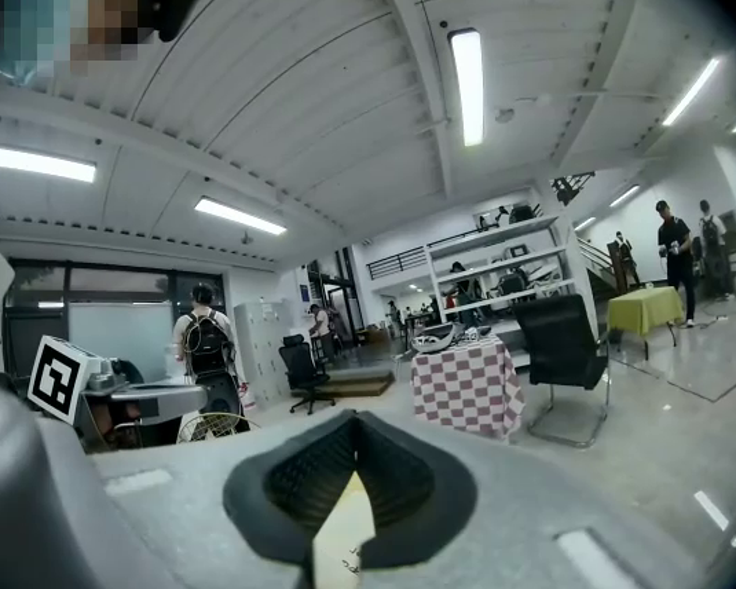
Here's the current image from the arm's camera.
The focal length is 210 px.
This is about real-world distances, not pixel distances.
Straight-line distance, point column 337, row 227 to point column 341, row 182? Say it as you would aloud. one hundred nine centimetres
Tell me the distance between the camera and point column 308, row 357. Say it as you would aloud. two hundred ninety-seven centimetres
Where along the depth axis is point column 414, row 205, counting from the camera? Say it as you would aloud. three hundred thirty-two centimetres
Depth reading at point column 337, row 227? Say it as you would aloud. three hundred fifty-five centimetres
Determine whether point column 341, row 182 or point column 369, row 229 is closer to the camera. point column 341, row 182
